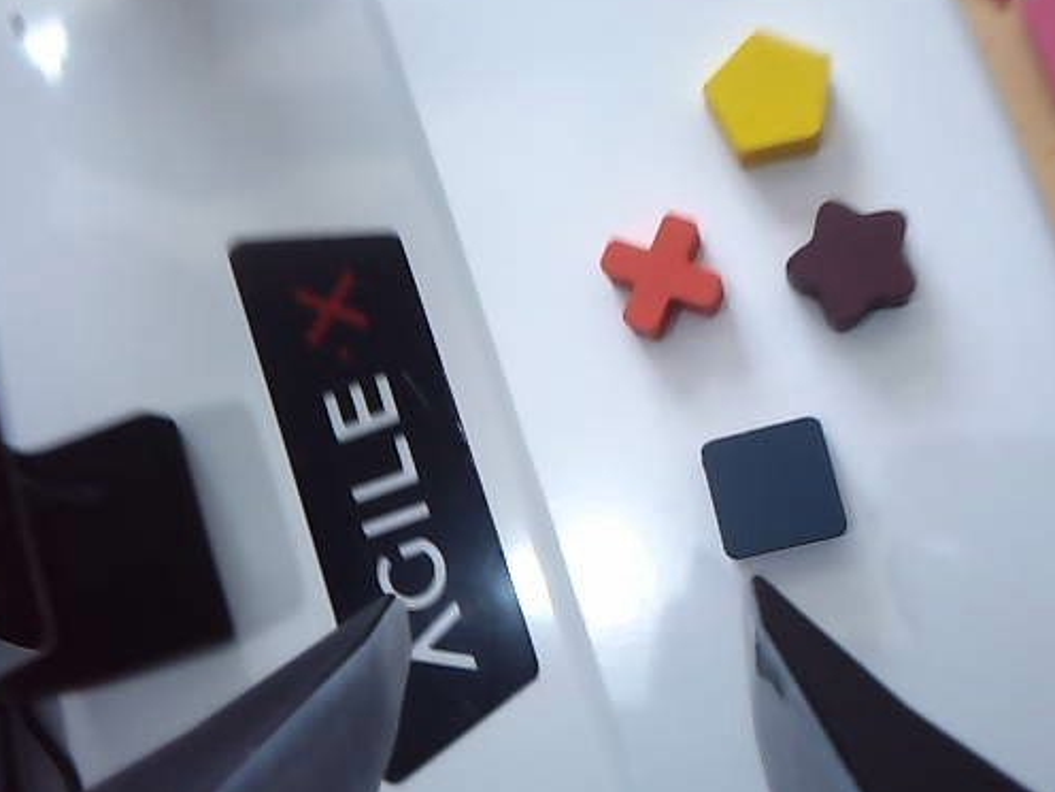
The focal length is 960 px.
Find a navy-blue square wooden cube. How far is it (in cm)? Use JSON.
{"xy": [773, 482], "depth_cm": 22.3}
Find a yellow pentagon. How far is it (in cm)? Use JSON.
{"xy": [768, 94], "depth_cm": 23.1}
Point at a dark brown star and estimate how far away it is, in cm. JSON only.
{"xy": [853, 269], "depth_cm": 22.2}
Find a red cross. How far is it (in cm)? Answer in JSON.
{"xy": [664, 275], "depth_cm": 23.0}
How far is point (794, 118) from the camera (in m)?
0.229
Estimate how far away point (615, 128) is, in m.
0.250
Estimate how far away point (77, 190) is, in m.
0.282
